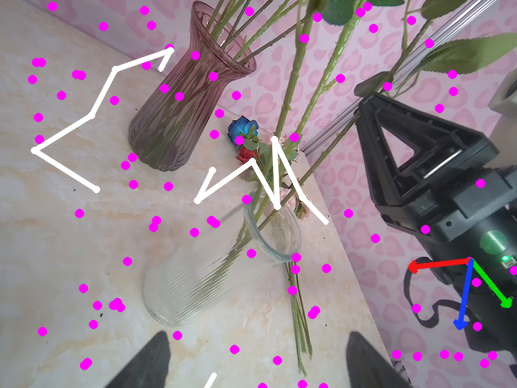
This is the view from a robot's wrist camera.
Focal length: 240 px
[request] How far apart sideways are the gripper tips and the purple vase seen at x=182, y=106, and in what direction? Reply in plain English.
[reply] From here, 9.7 centimetres left.
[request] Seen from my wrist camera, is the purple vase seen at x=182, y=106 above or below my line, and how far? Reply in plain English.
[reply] I'd say 6.1 centimetres up.
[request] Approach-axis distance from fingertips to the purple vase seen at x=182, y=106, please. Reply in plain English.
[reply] About 29.3 centimetres along the axis.
